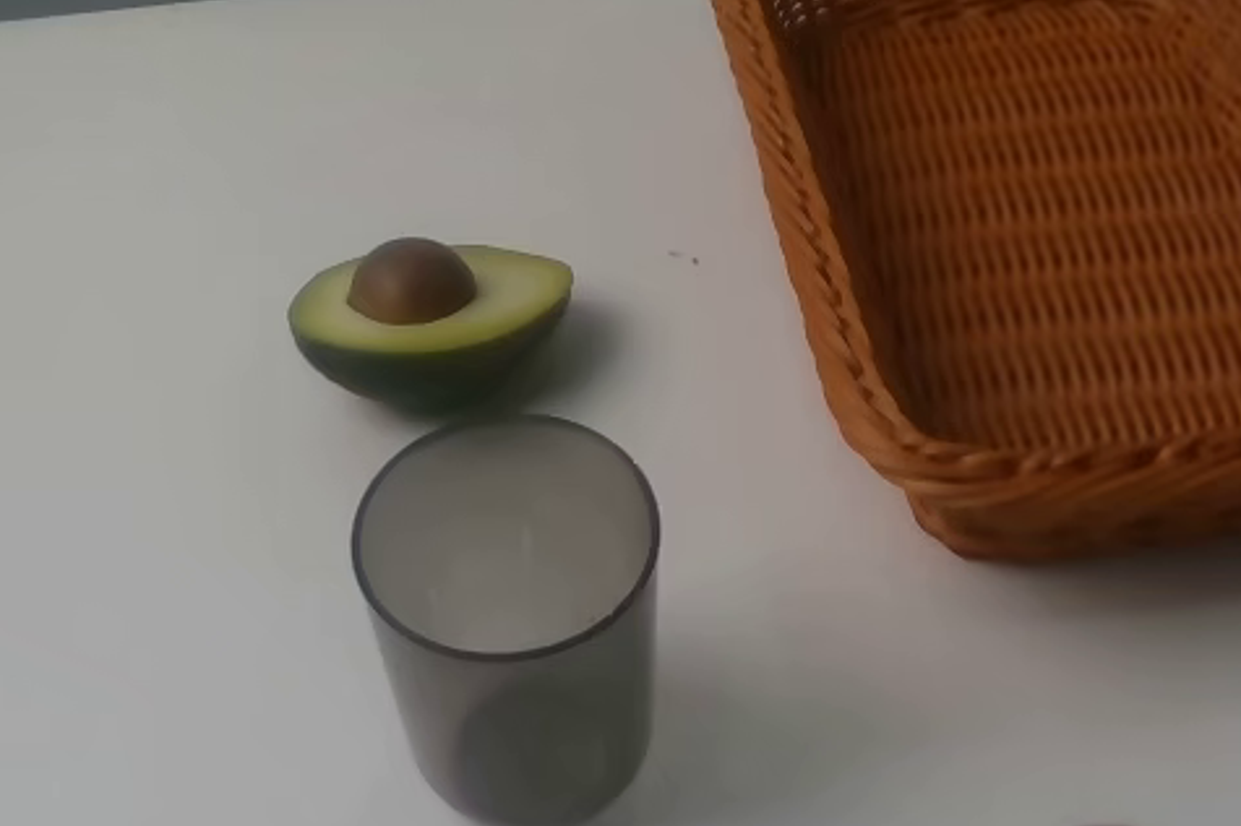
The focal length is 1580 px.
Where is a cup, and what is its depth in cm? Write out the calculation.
Pixel: (507, 608)
Opposite edges: (374, 625), (655, 625)
Span in pixels = 655 - 374 = 281 px
Real span ≈ 5.4 cm
Distance from the camera = focal length · real span / span in pixels = 1580 · 5.4 / 281 = 30.4 cm
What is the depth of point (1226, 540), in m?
0.382
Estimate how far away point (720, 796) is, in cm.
34.9
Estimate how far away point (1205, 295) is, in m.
0.429
